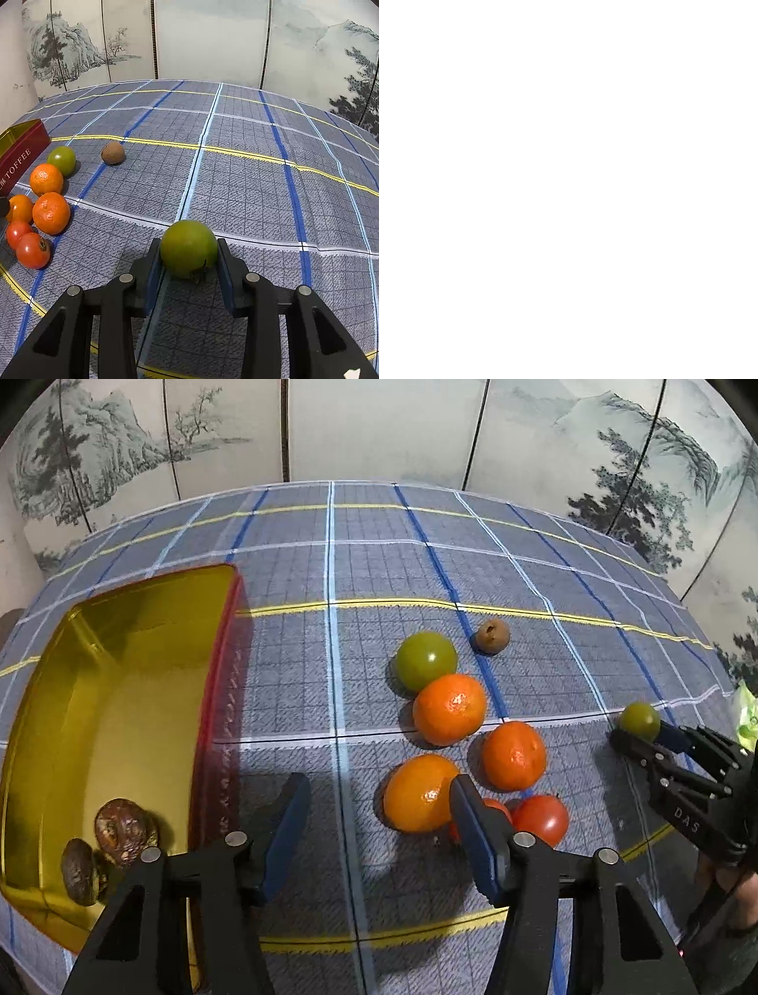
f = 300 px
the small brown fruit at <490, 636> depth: 0.198m
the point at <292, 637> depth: 0.207m
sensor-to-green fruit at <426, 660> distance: 0.163m
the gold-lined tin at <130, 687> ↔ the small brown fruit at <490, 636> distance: 0.263m
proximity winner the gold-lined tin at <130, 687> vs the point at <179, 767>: the point at <179, 767>
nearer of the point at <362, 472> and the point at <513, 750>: the point at <513, 750>
